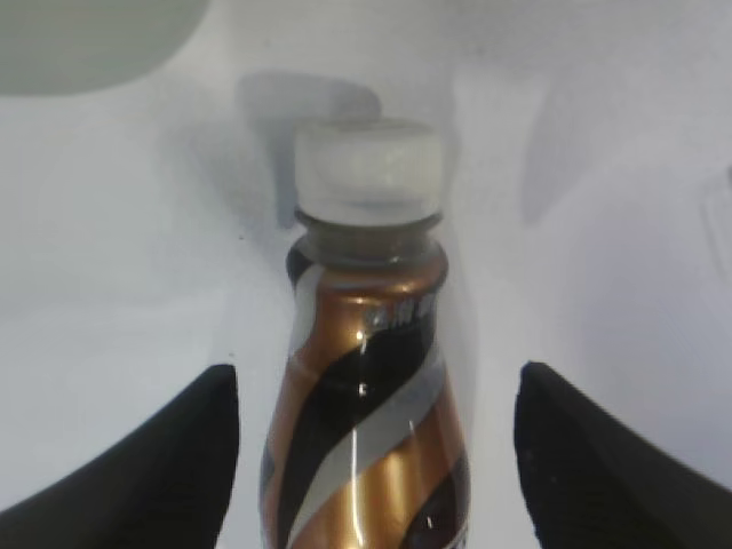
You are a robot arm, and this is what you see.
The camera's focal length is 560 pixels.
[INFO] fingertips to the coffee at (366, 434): 6 millimetres
